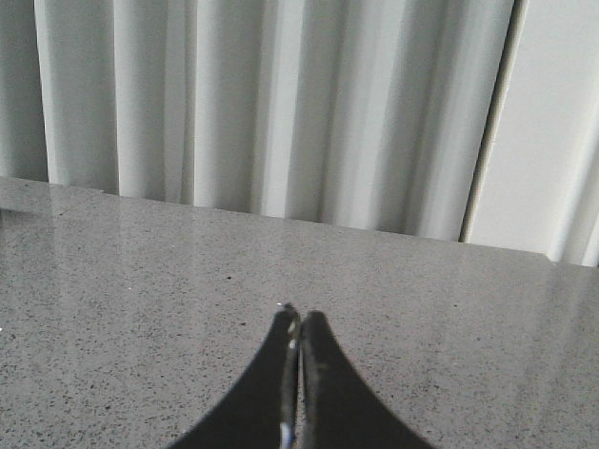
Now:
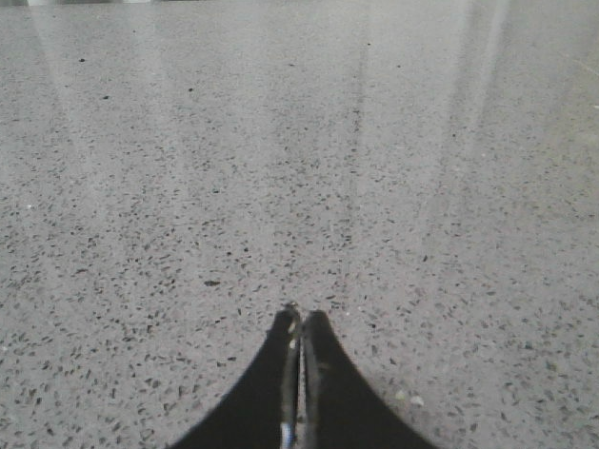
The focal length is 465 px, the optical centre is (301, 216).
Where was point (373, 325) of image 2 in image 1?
out of view
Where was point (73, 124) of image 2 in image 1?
[217, 348]
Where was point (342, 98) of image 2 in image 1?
[425, 366]
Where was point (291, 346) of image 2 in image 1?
on the gripper
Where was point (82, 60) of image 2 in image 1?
[227, 278]
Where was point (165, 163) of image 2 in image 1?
hidden
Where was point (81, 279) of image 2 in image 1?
out of view
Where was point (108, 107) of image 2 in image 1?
[242, 336]
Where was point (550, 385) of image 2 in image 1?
out of view
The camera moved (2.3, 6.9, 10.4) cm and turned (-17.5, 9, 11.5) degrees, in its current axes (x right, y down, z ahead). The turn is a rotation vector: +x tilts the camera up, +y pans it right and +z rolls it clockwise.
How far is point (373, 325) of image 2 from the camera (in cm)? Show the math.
Same point in image 1: out of view, so can't triangulate
Estimated depth ≈ 17.3 cm
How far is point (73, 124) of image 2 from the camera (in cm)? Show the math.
Same point in image 1: (217, 348)
Lens distortion: small
Corrected for the turn = (217, 348) rotated by (17.5, -9, -11.5) degrees = (158, 227)
Disparity in y = 227 - 124 = 103 px
Pixels from centre = 227 - 216 = 11 px
Depth = (focal length * move down - pixels from centre * move ahead) / disparity = (465 * 6.9 - 11 * 10.4) / 103 = (3208.5 - 114.4) / 103 = 3094.1 / 103 = 30.0 cm
